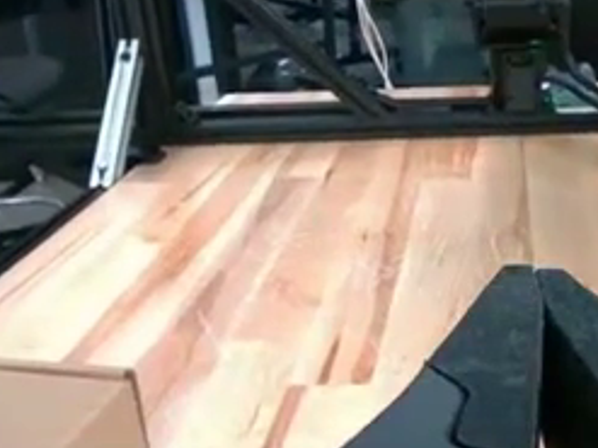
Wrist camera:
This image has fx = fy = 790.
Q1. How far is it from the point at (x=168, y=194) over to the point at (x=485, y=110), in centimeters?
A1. It comes to 30.7 cm.

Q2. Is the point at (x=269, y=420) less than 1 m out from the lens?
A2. yes

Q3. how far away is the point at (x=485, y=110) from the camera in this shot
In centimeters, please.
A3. The depth is 75.5 cm.

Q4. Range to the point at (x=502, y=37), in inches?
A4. I'd estimate 28.0 in.

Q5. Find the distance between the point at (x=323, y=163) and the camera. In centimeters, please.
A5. 72.2 cm or so.

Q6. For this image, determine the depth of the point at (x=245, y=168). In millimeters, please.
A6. The depth is 740 mm.

